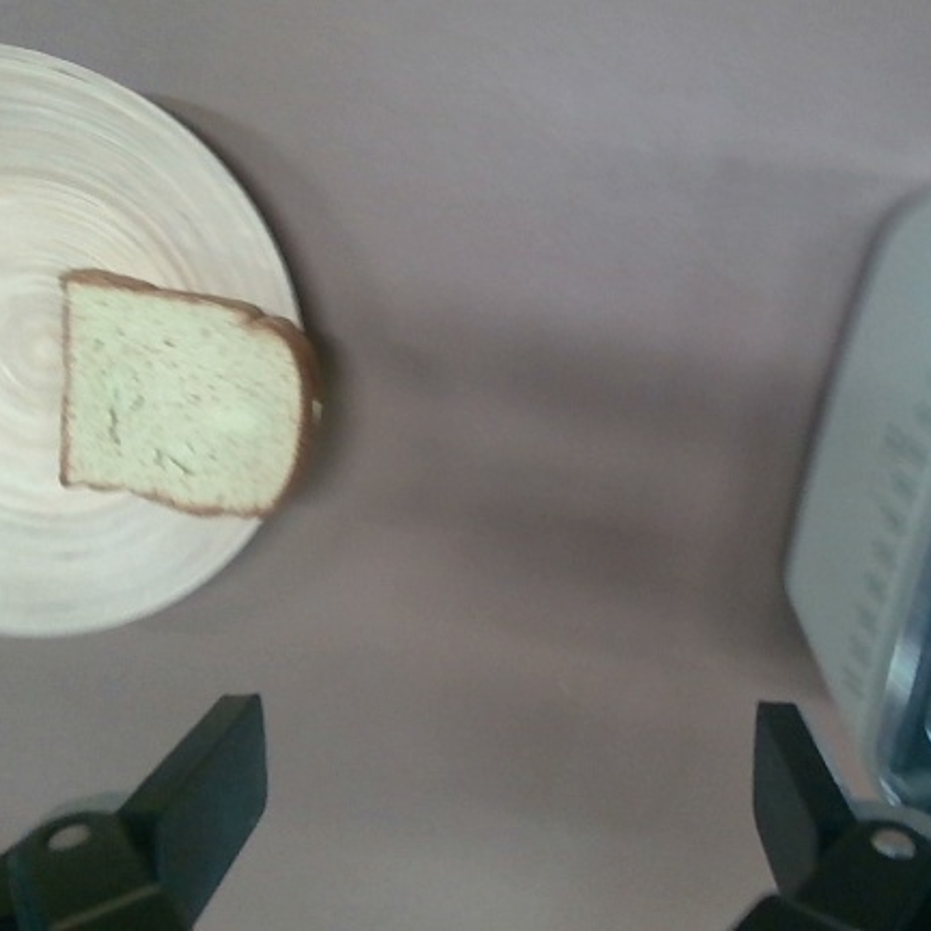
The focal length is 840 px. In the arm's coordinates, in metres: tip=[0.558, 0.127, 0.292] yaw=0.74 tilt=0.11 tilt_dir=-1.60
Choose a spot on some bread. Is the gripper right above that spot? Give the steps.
Bread: at (190, 391)
Spot straight below the gripper: (587, 422)
Gap right in the image ≈ -0.208 m
Gap up in the image ≈ 0.021 m
Image right, in the arm's axes = (cos(yaw), sin(yaw)) = (cos(0.74), sin(0.74)) = (0.738, 0.674)
Image up, in the arm's axes = (-sin(yaw), cos(yaw)) = (-0.674, 0.738)
Move = gap right * image right + gap up * image up = -0.208 * (0.738, 0.674) + 0.021 * (-0.674, 0.738) = (-0.168, -0.125) m
Goal = tip + move = (0.558, 0.127) + (-0.168, -0.125) = (0.390, 0.002) m
Distance to move = sqrt((-0.168)^2 + (-0.125)^2) = 0.209 m
Lined up (within 0.02 m)? 0.209 >= 0.02, so no
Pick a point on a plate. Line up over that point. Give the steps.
Plate: at (29, 167)
Spot straight below the gripper: (587, 422)
Gap right in the image ≈ -0.291 m
Gap up in the image ≈ 0.138 m
Image right, in the arm's axes = (cos(yaw), sin(yaw)) = (cos(0.74), sin(0.74)) = (0.738, 0.674)
Image up, in the arm's axes = (-sin(yaw), cos(yaw)) = (-0.674, 0.738)
Move = gap right * image right + gap up * image up = -0.291 * (0.738, 0.674) + 0.138 * (-0.674, 0.738) = (-0.308, -0.094) m
Goal = tip + move = (0.558, 0.127) + (-0.308, -0.094) = (0.250, 0.033) m
Distance to move = sqrt((-0.308)^2 + (-0.094)^2) = 0.322 m
Lined up to begin with (within 0.02 m)? 0.322 >= 0.02, so no
